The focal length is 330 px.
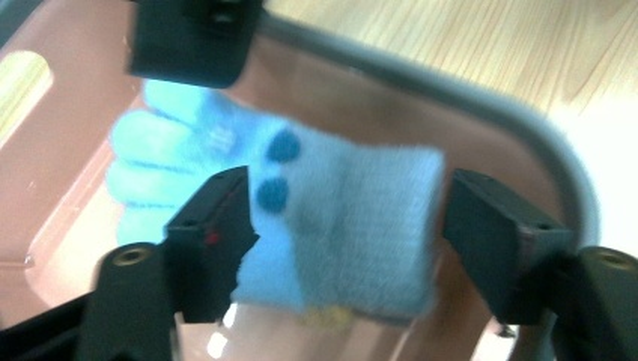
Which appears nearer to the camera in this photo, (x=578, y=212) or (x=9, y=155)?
(x=578, y=212)

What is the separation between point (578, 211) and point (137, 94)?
0.869 ft

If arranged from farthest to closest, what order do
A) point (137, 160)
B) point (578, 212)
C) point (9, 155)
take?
point (9, 155) > point (137, 160) > point (578, 212)

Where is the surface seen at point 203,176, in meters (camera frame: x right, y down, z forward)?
(-0.041, -0.001, 0.116)

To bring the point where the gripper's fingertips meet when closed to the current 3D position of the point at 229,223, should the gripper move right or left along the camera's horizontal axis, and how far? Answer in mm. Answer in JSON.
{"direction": "left", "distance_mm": 32}

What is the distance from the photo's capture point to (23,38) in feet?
0.565

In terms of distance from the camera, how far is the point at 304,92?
0.158 meters

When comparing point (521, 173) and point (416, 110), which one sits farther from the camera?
point (416, 110)

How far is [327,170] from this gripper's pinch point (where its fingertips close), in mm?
15

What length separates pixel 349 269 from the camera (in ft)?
0.312

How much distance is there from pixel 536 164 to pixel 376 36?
0.157 m

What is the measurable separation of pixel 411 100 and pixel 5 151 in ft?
0.736

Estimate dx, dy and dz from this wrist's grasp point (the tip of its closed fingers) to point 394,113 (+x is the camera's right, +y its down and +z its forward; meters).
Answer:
(0.021, -0.035, 0.019)

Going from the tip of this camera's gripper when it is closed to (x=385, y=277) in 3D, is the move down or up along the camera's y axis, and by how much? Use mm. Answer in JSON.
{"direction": "down", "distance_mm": 20}

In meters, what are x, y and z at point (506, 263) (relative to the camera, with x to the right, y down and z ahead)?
(0.041, 0.018, 0.071)

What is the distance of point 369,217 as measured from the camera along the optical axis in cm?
9.6

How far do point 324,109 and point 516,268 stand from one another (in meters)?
0.116

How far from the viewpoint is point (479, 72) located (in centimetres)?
20.0

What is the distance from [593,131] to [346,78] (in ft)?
0.489

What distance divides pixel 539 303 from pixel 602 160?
151 mm

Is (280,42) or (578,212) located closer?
(578,212)

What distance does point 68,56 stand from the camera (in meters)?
0.192

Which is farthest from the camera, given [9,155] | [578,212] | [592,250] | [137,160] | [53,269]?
[53,269]

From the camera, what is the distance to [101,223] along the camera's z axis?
0.214 meters

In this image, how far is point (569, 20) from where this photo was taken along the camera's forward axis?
0.200m

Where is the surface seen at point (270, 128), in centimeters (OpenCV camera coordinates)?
(-1.7, -1.8, 11.5)

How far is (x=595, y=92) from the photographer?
184 millimetres
